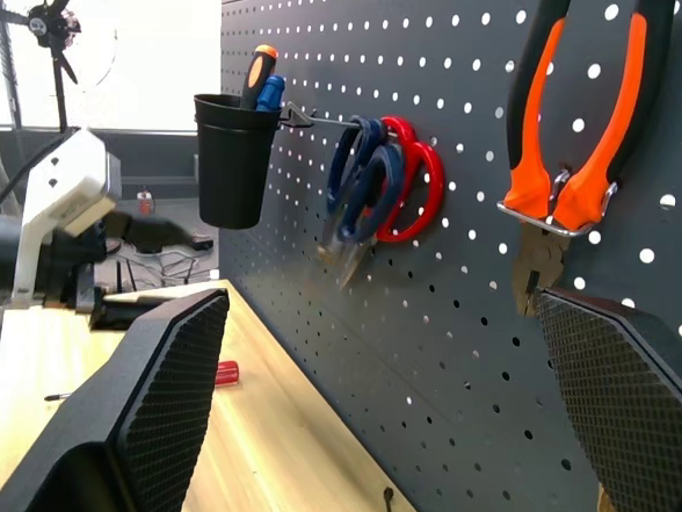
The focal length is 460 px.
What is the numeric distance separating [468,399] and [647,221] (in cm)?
15.6

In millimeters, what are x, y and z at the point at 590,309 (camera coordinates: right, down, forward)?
(47, 10, 86)

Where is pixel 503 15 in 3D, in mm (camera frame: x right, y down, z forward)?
(84, -124, 236)

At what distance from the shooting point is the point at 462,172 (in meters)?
0.27

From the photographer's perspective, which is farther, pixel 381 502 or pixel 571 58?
pixel 381 502

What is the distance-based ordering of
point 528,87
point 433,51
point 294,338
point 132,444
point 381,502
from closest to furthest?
point 132,444 → point 528,87 → point 433,51 → point 381,502 → point 294,338

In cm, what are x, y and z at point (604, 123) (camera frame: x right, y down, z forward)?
(11.7, -5.9, 20.3)

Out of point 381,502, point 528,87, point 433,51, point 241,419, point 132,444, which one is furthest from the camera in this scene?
point 241,419

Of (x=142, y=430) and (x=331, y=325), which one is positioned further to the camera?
(x=331, y=325)

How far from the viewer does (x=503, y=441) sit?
10.77 inches

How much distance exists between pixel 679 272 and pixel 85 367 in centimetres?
52.6

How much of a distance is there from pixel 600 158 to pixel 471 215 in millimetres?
87

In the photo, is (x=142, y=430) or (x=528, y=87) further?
(x=528, y=87)

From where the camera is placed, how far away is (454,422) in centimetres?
30.9

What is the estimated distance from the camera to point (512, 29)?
233 millimetres

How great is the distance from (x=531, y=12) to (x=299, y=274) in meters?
0.33

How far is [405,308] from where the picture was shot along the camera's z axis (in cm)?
33.7

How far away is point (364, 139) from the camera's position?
296 mm

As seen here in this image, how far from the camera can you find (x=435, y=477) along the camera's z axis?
1.097ft

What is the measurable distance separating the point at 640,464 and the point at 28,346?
0.60 metres

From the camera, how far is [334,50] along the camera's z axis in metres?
0.38

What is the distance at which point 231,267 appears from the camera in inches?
27.47

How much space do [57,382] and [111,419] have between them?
49.2 cm
